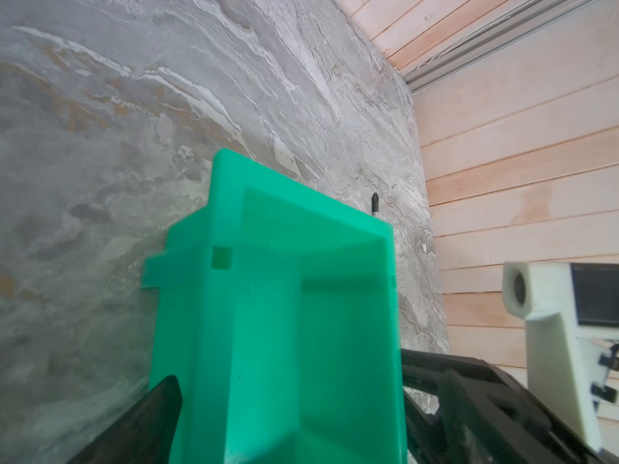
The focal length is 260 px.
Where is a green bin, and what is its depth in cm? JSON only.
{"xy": [277, 335], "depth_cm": 17.6}
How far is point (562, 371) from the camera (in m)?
0.131
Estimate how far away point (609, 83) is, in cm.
39.9
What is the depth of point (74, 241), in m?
0.112
